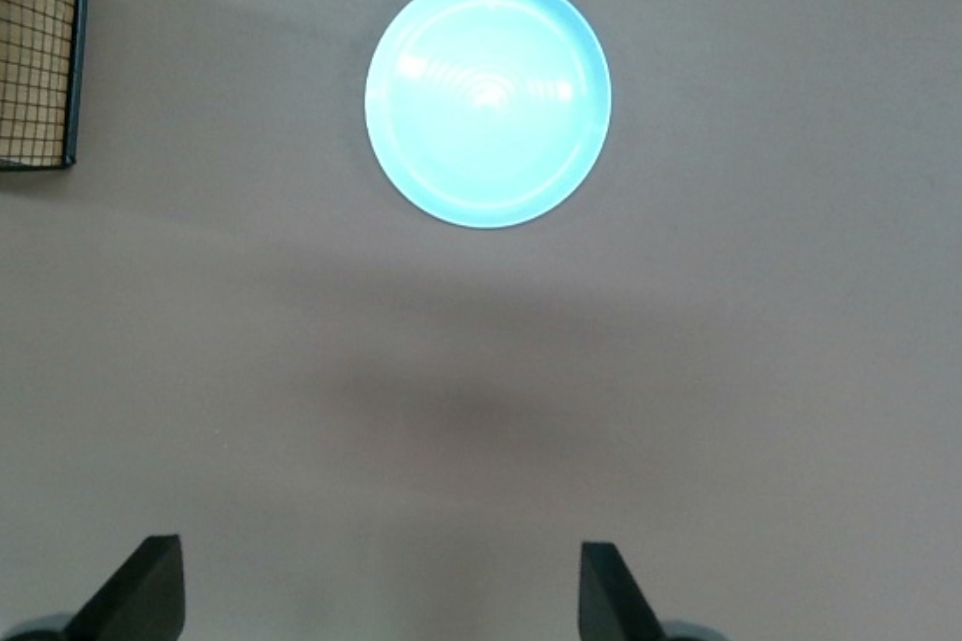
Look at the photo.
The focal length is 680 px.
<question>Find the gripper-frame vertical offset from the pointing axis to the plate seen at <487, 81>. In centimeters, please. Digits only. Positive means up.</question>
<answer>19.5</answer>
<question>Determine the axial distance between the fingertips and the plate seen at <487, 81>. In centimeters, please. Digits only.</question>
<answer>38.1</answer>
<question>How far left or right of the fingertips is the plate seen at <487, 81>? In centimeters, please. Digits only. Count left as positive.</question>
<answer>-5.7</answer>
